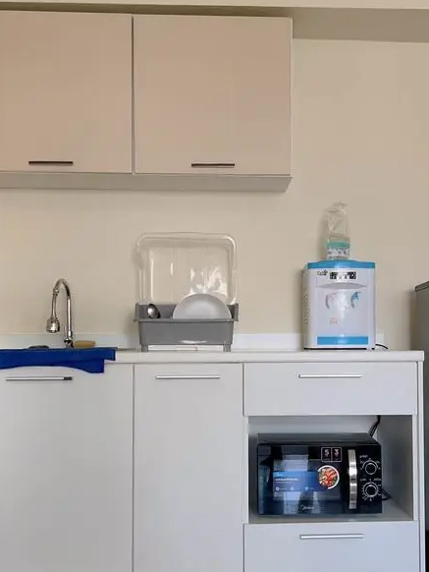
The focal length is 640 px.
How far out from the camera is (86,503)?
2095mm

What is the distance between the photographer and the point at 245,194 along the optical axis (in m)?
2.76

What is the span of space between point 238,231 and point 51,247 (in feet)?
2.56

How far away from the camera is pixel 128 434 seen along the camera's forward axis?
2122mm

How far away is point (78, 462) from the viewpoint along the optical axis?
211 centimetres

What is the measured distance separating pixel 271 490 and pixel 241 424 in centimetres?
31

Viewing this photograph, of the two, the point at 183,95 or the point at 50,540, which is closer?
the point at 50,540

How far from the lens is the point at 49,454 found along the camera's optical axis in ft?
6.95

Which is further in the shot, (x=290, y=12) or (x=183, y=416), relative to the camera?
(x=290, y=12)

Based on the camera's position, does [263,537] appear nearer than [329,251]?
Yes

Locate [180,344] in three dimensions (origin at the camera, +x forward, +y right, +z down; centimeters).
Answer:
(234, -12, 21)

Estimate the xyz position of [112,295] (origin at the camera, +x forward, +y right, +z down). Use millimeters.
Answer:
(2729, -423, 42)

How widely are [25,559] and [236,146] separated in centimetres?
162

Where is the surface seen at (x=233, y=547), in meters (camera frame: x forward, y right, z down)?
(2.08, 0.06, 0.87)

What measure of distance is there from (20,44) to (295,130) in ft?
3.69

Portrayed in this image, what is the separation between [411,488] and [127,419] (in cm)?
100

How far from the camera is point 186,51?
2497 millimetres

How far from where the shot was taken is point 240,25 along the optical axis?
2.51 m

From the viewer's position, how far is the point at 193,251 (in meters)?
2.77

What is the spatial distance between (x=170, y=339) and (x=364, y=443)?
802 mm

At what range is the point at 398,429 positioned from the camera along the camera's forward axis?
2.32m
